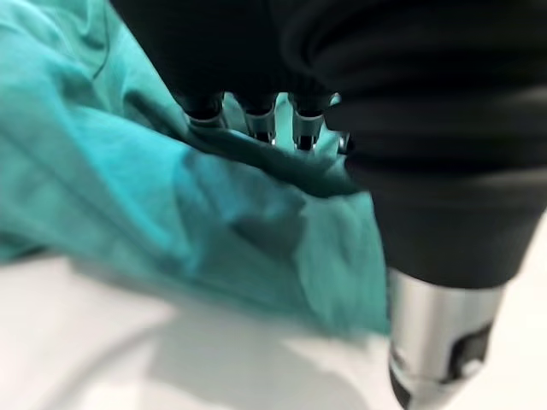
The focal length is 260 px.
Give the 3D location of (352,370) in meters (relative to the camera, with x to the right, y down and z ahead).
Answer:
(0.029, 0.063, 0.103)

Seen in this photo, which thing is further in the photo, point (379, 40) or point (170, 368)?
point (170, 368)

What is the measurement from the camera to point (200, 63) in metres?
0.081

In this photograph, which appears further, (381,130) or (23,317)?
(23,317)

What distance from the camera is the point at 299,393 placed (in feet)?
0.313

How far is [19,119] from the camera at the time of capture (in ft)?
0.382

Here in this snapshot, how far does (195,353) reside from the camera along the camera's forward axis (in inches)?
3.92

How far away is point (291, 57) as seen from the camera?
0.063 m

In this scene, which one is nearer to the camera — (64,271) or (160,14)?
(160,14)

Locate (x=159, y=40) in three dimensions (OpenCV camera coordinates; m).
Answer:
(-0.034, -0.049, 0.072)

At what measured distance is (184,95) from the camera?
4.05 inches

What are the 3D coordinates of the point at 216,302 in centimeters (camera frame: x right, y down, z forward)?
(-2.8, 3.9, 11.1)

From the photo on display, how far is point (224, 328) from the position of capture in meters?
0.106

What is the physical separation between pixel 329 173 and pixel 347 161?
85 mm

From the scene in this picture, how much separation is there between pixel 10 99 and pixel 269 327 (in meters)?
0.158

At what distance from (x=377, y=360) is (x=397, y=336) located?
2.11 inches

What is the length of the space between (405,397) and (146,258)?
10.9 cm

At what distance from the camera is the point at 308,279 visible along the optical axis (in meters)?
0.124

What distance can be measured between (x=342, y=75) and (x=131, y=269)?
4.51 inches

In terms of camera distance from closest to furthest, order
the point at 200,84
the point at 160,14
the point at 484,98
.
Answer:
1. the point at 484,98
2. the point at 160,14
3. the point at 200,84

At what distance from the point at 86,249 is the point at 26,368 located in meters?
0.048

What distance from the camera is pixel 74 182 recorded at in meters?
0.118

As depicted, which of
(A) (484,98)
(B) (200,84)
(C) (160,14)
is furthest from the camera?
(B) (200,84)
